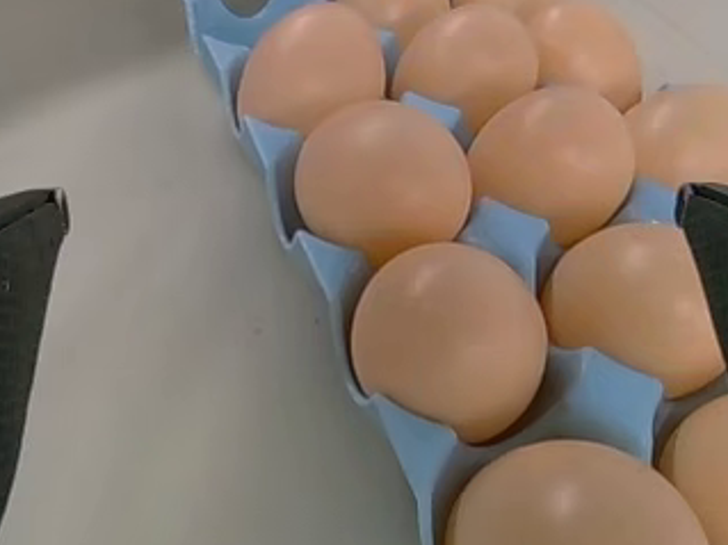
What's the depth of point (35,96) in this frame?
309 mm
depth from camera for point (567,121)
256 mm
Point (656,163) is how far from point (284,267)?
114 mm
Is point (138,498) nearer to the camera than point (656,163), or the other way round?
point (138,498)
